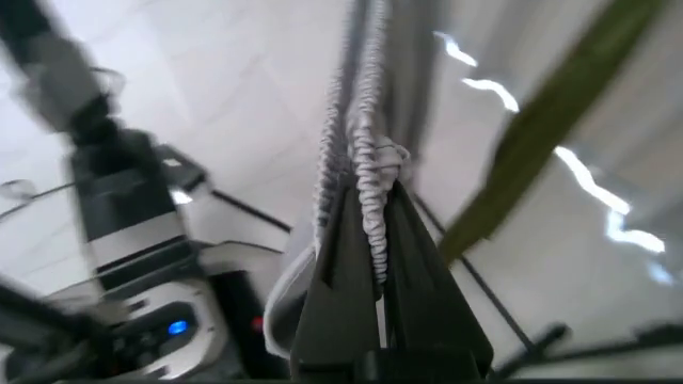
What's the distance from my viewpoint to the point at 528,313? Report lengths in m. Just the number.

1.00

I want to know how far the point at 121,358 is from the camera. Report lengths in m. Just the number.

0.47

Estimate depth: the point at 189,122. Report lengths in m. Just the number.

1.38

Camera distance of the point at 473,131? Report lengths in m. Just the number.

1.37

